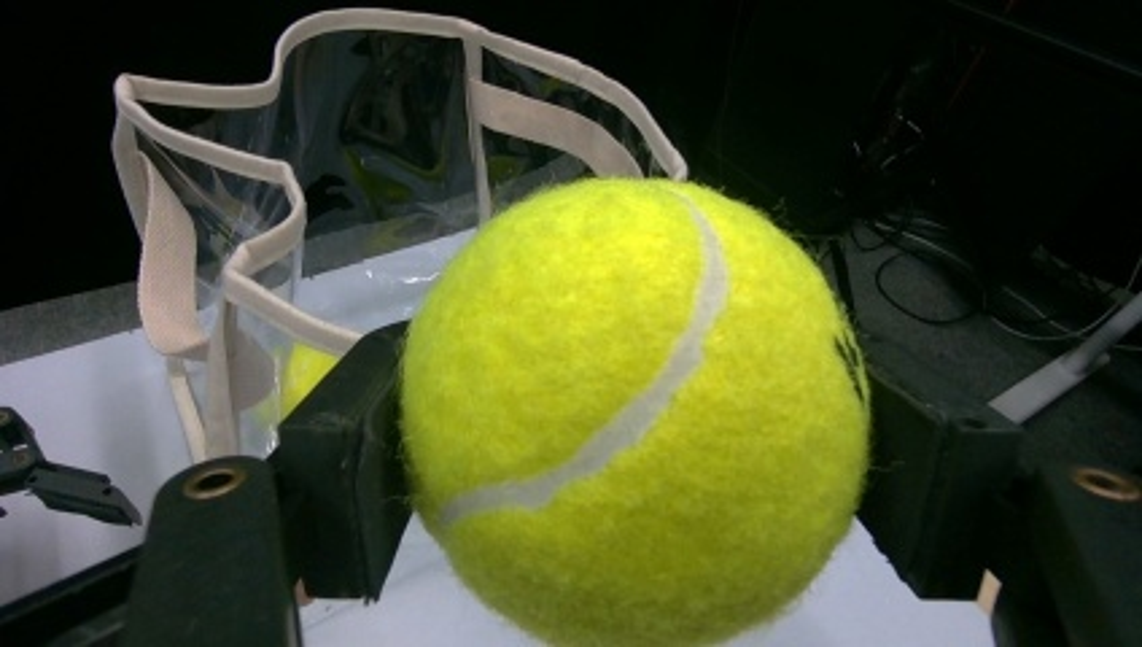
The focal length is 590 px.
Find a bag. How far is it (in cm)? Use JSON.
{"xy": [316, 181], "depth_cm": 38.2}
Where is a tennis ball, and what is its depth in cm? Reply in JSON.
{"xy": [636, 384], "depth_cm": 6.1}
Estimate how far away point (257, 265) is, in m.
0.192
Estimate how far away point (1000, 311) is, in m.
1.525
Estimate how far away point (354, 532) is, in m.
0.069
